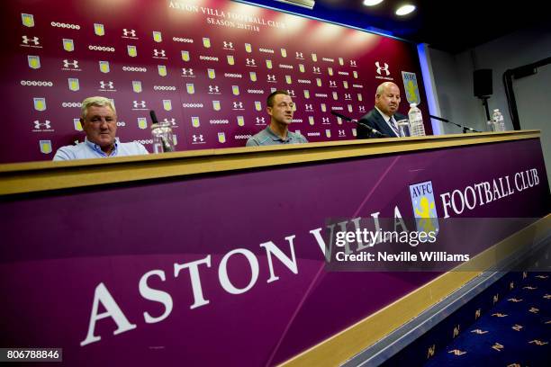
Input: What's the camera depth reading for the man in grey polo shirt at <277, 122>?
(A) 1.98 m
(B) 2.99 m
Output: (B) 2.99 m
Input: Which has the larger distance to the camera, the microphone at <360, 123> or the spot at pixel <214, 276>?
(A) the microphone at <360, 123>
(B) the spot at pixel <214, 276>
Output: (A) the microphone at <360, 123>
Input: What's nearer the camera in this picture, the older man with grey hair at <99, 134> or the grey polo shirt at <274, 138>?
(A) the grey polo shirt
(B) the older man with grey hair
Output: (B) the older man with grey hair
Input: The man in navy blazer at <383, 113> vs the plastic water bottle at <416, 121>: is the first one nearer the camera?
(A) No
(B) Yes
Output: (A) No
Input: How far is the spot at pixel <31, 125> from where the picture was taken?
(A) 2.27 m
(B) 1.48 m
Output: (A) 2.27 m
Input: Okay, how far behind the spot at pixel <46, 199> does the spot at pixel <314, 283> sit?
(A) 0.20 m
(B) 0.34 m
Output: (B) 0.34 m
